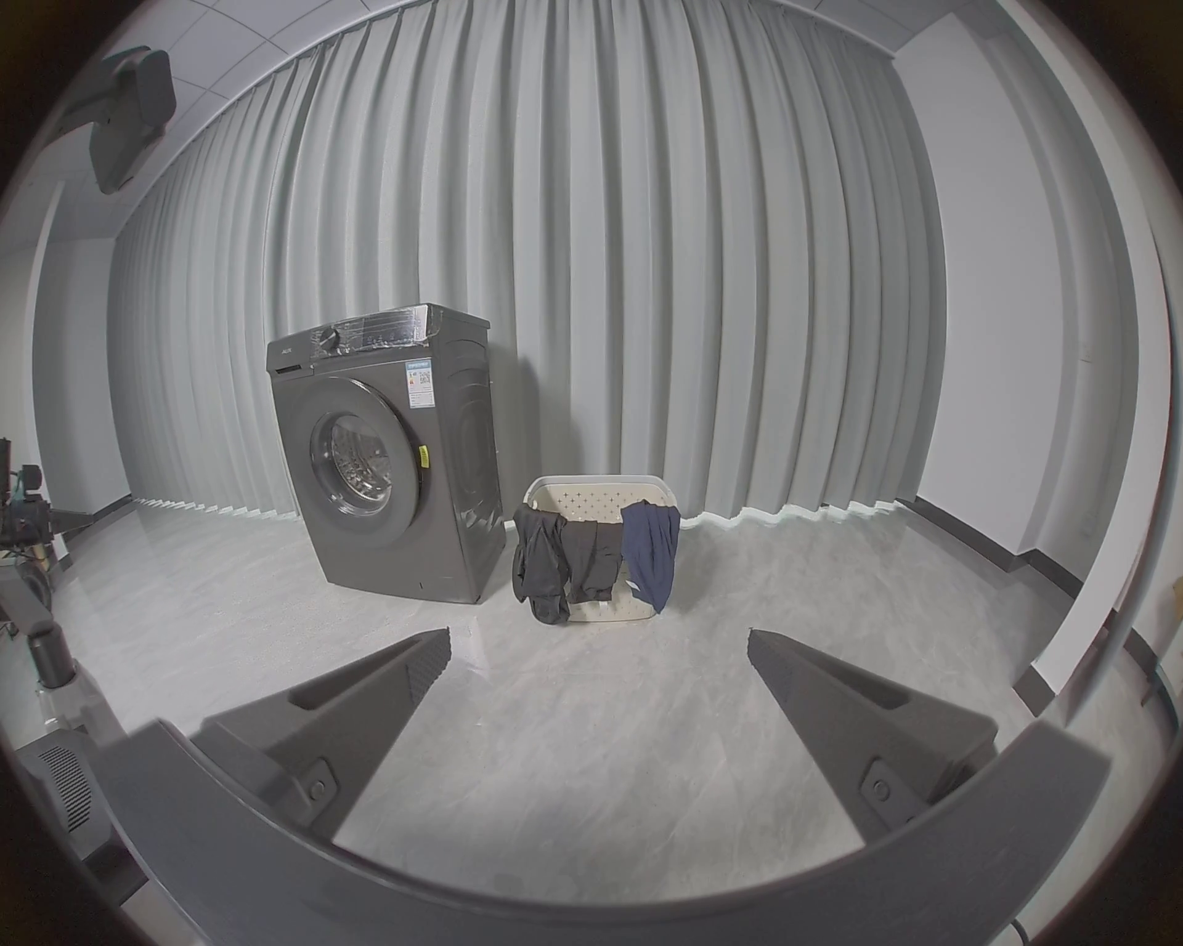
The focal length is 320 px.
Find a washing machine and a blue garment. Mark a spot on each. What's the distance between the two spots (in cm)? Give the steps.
Washing machine: at (384, 405), depth ≈ 66.2 cm
Blue garment: at (650, 527), depth ≈ 70.8 cm
Difference in the image plane ≈ 67.6 cm
Depth difference = 70.8 − 66.2 = 4.6 cm
Distance = √(difference in the image plane² + depth difference²) = √(67.6² + 4.6²) = 67.8 cm
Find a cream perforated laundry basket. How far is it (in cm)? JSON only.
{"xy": [577, 497], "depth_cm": 99.2}
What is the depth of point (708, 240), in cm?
101.1
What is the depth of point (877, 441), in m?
1.28
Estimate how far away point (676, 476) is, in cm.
135.6
